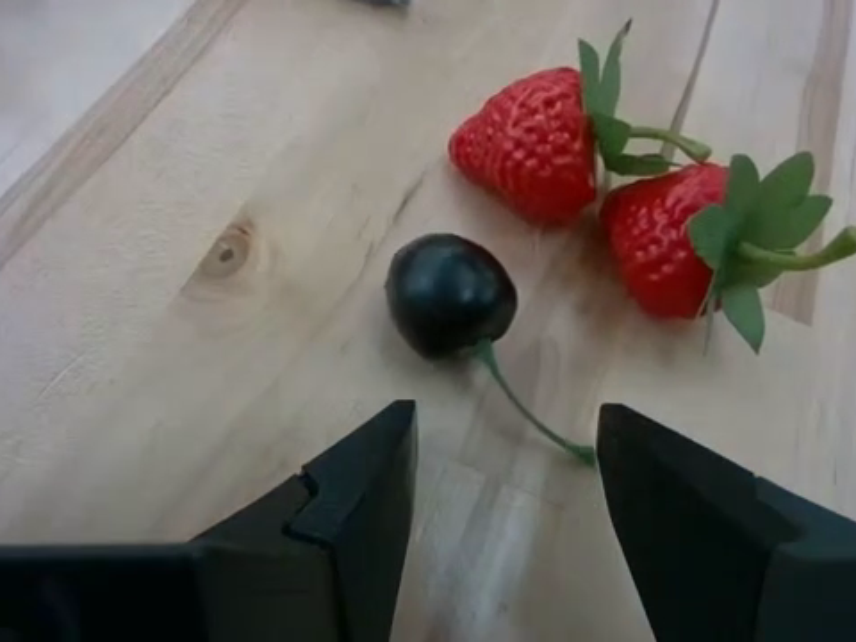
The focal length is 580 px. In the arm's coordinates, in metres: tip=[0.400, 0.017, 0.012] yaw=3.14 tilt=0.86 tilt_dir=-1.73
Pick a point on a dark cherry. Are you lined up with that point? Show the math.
Dark cherry: at (450, 293)
Where the gripper would land if lowered straight down: (485, 462)
Error right in the image ≈ -0.012 m
Error up in the image ≈ 0.026 m
Image right, in the arm's axes = (cos(yaw), sin(yaw)) = (cos(3.14), sin(3.14)) = (-1.000, 0.002)
Image up, in the arm's axes = (-sin(yaw), cos(yaw)) = (-0.002, -1.000)
Move = error right * image right + error up * image up = -0.012 * (-1.000, 0.002) + 0.026 * (-0.002, -1.000) = (0.012, -0.026) m
Goal = tip + move = (0.400, 0.017) + (0.012, -0.026) = (0.412, -0.009) m
Distance to move = sqrt(0.012^2 + (-0.026)^2) = 0.029 m
Lined up (within 0.02 m)? 0.029 >= 0.02, so no
